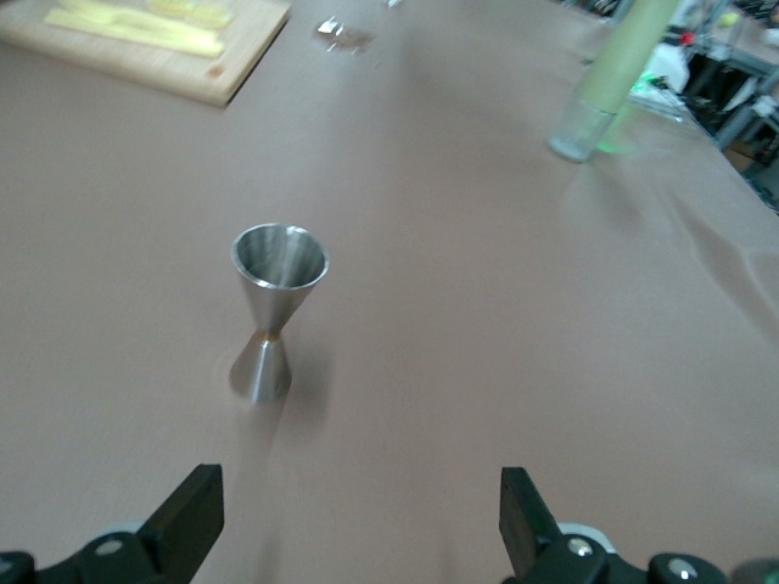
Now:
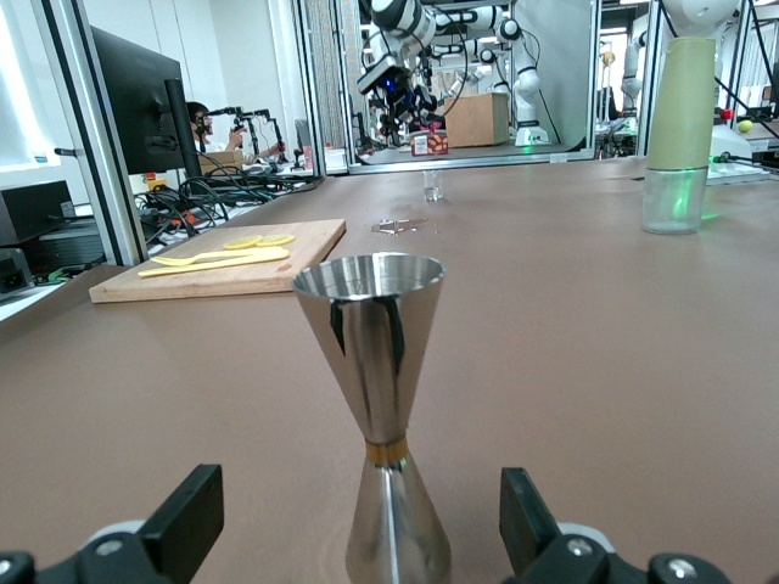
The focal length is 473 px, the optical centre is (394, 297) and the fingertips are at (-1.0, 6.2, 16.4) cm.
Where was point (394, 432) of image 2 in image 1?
[274, 329]
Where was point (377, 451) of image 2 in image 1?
[262, 335]
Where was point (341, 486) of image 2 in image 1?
[234, 324]
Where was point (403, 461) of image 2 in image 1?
[276, 342]
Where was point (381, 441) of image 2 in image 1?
[268, 330]
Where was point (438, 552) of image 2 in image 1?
[284, 383]
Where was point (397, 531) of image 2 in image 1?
[262, 374]
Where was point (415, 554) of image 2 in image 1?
[270, 385]
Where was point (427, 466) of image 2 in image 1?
[294, 325]
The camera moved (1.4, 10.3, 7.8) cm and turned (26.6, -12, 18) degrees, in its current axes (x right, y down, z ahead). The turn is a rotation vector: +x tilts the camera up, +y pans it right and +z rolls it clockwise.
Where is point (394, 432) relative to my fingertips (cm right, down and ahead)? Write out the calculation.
Same point in image 1: (274, 329)
Lens distortion: small
Without the rotation = (274, 329) rotated by (-26.6, 12, -18) degrees = (420, 594)
Disparity in y = 594 - 432 = 162 px
Pixels from centre = 594 - 297 = 297 px
Depth = (focal length × move down - pixels from centre × move ahead) / disparity = (473 × 10.3 - 297 × 7.8) / 162 = (4871.9 - 2316.6) / 162 = 2555.3 / 162 = 15.8 cm
Right of the camera = (x - centre x) × depth / focal length = (394 - 394) × 15.8 / 473 = 0.0 cm
Down from the camera = (y - centre y) × depth / focal length = (432 - 297) × 15.8 / 473 = 4.5 cm
From the fingertips = (right, down, depth) - fingertips = (0.0, 4.5, 15.8) - (-1.0, 6.2, 16.4) = (1.0, -1.7, -0.6) cm
Between the fingers? maybe
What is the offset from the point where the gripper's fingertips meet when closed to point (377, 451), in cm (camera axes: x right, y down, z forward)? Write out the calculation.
Same point in image 1: (262, 335)
Lens distortion: small
Without the rotation = (262, 335) rotated by (-26.6, 12, -18) degrees = (409, 606)
Disparity in y = 606 - 451 = 155 px
Pixels from centre = 606 - 297 = 309 px
Depth = (focal length × move down - pixels from centre × move ahead) / disparity = (473 × 10.3 - 309 × 7.8) / 155 = (4871.9 - 2410.2) / 155 = 2461.7 / 155 = 15.9 cm
Right of the camera = (x - centre x) × depth / focal length = (377 - 394) × 15.9 / 473 = -0.6 cm
Down from the camera = (y - centre y) × depth / focal length = (451 - 297) × 15.9 / 473 = 5.2 cm
From the fingertips = (right, down, depth) - fingertips = (-0.6, 5.2, 15.9) - (-1.0, 6.2, 16.4) = (0.4, -1.0, -0.5) cm
Between the fingers? maybe
